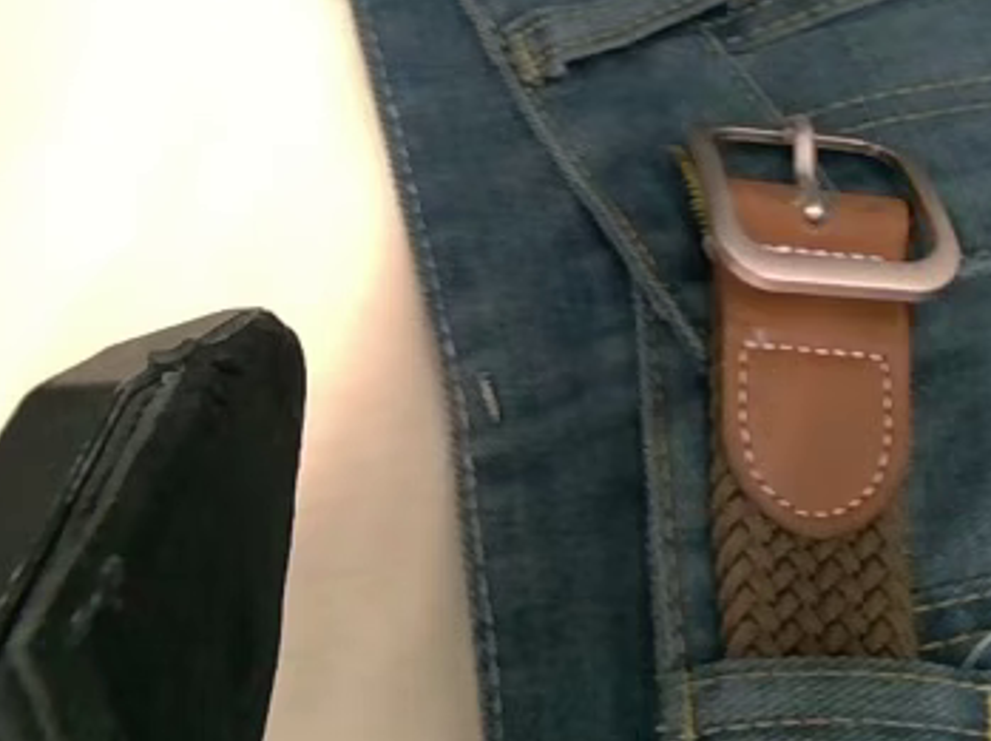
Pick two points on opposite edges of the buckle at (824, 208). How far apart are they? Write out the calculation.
Real span ≈ 4.0 cm
Opposite edges: (708, 208), (944, 208)
Apparent span = 944 - 708 = 236 px
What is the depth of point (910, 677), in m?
0.156
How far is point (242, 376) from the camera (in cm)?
8.4
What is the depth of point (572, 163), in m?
0.201
